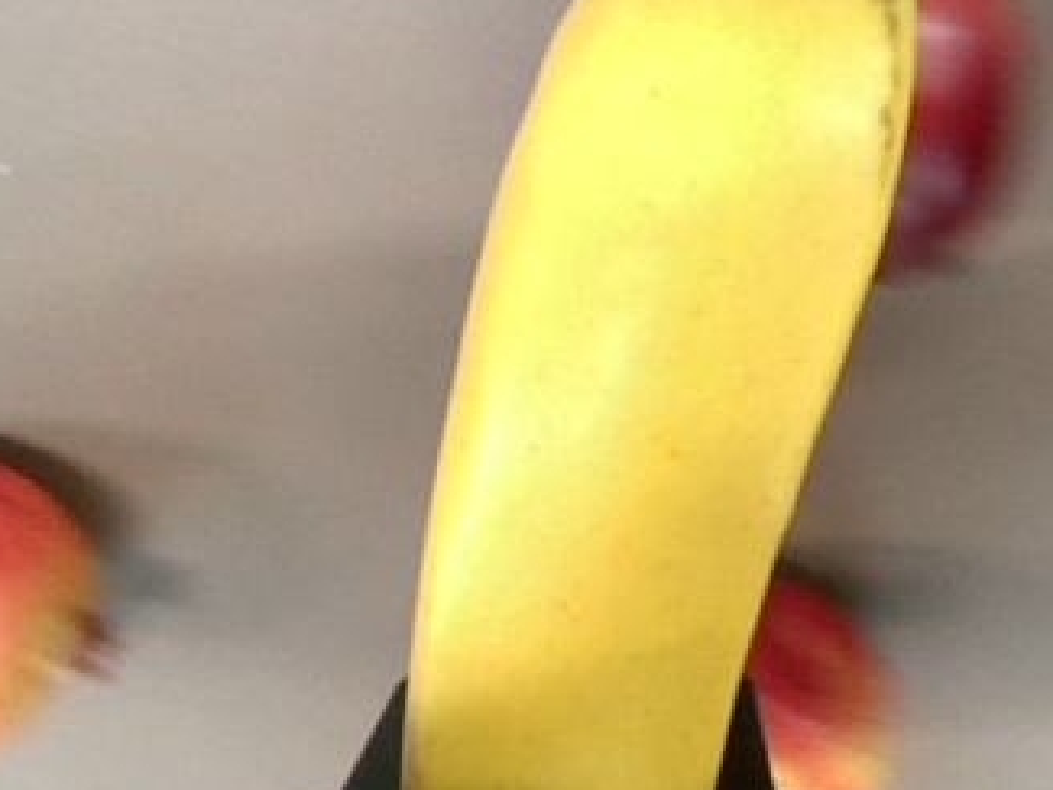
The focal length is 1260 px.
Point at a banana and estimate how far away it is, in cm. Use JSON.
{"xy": [698, 186], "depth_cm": 10.9}
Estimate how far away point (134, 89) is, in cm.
29.9
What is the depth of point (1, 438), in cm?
35.1
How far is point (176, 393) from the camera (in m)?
0.338
